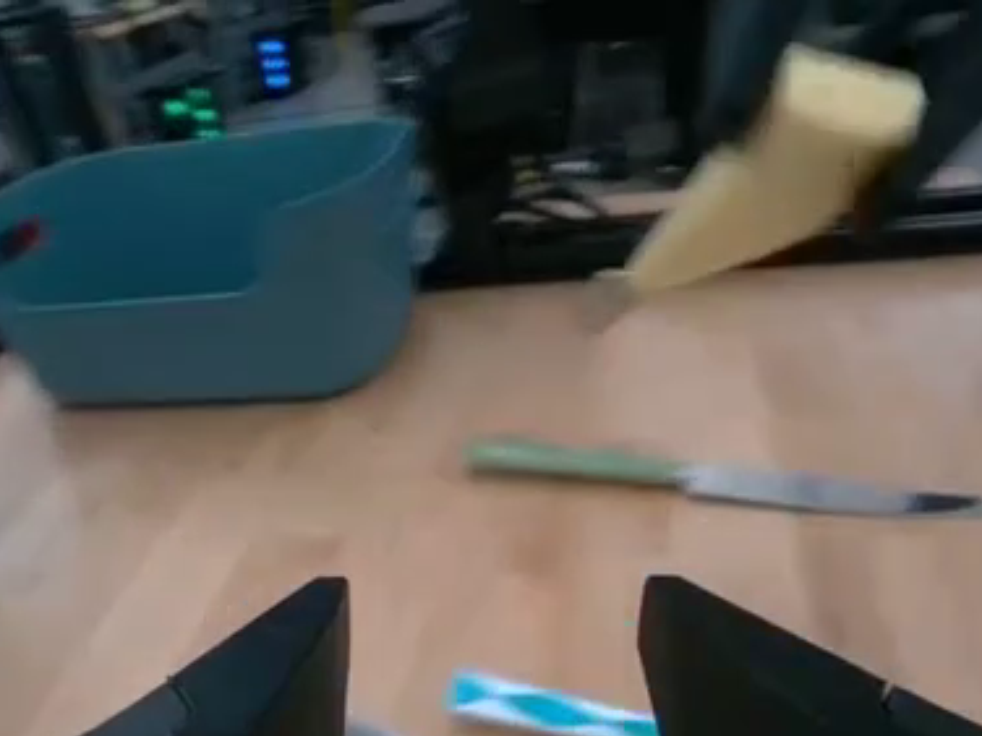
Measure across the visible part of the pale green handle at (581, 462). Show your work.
Actual size ≈ 10.2 cm
Endpoints: (468, 453), (679, 471)
Size in the image = √((679 − 468)² + (471 − 453)²) = 212 px
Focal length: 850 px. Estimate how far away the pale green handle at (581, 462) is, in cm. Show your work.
Distance = focal length × actual size / size in the image = 850 × 10.2 / 212 = 40.9 cm
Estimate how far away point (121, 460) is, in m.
0.496
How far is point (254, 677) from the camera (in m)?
0.076
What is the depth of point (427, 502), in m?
0.411
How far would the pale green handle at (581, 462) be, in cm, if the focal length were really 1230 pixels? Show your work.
Distance = focal length × actual size / size in the image = 1230 × 10.2 / 212 = 59.2 cm
